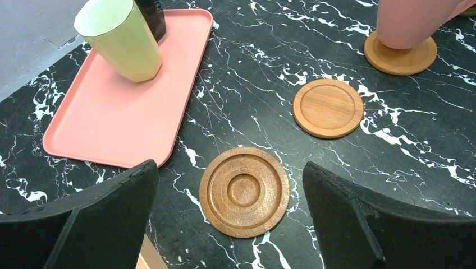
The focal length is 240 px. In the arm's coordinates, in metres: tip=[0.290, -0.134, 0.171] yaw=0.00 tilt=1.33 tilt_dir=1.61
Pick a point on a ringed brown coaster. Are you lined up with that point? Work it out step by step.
Ringed brown coaster: pixel (243, 184)
Where the gripper would land if lowered straight down: (252, 207)
Gap right in the picture ≈ -0.009 m
Gap up in the picture ≈ 0.028 m
Picture right, in the arm's axes = (cos(yaw), sin(yaw)) = (cos(0.00), sin(0.00)) = (1.000, 0.000)
Picture up, in the arm's axes = (-sin(yaw), cos(yaw)) = (0.000, 1.000)
Move = gap right × picture right + gap up × picture up = -0.009 × (1.000, 0.000) + 0.028 × (0.000, 1.000) = (-0.009, 0.028) m
New position = tip + move = (0.290, -0.134) + (-0.009, 0.028) = (0.281, -0.106) m
Distance to move = √((-0.009)² + 0.028²) = 0.029 m
Lined up (within 0.02 m)? 0.029 ≥ 0.02, so no
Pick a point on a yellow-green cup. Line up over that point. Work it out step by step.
Yellow-green cup: pixel (111, 26)
Where the gripper would land if lowered straight down: (252, 207)
Gap right in the picture ≈ -0.159 m
Gap up in the picture ≈ 0.205 m
Picture right, in the arm's axes = (cos(yaw), sin(yaw)) = (cos(0.00), sin(0.00)) = (1.000, 0.000)
Picture up, in the arm's axes = (-sin(yaw), cos(yaw)) = (0.000, 1.000)
Move = gap right × picture right + gap up × picture up = -0.159 × (1.000, 0.000) + 0.205 × (0.000, 1.000) = (-0.159, 0.205) m
New position = tip + move = (0.290, -0.134) + (-0.159, 0.205) = (0.131, 0.071) m
Distance to move = √((-0.159)² + 0.205²) = 0.259 m
Lined up to begin with (within 0.02 m)? 0.259 ≥ 0.02, so no
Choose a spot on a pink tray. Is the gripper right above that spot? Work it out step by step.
Pink tray: pixel (114, 125)
Where the gripper would land if lowered straight down: (252, 207)
Gap right in the picture ≈ -0.210 m
Gap up in the picture ≈ 0.129 m
Picture right, in the arm's axes = (cos(yaw), sin(yaw)) = (cos(0.00), sin(0.00)) = (1.000, 0.000)
Picture up, in the arm's axes = (-sin(yaw), cos(yaw)) = (0.000, 1.000)
Move = gap right × picture right + gap up × picture up = -0.210 × (1.000, 0.000) + 0.129 × (0.000, 1.000) = (-0.210, 0.129) m
New position = tip + move = (0.290, -0.134) + (-0.210, 0.129) = (0.080, -0.005) m
Distance to move = √((-0.210)² + 0.129²) = 0.246 m
Lined up (within 0.02 m)? 0.246 ≥ 0.02, so no
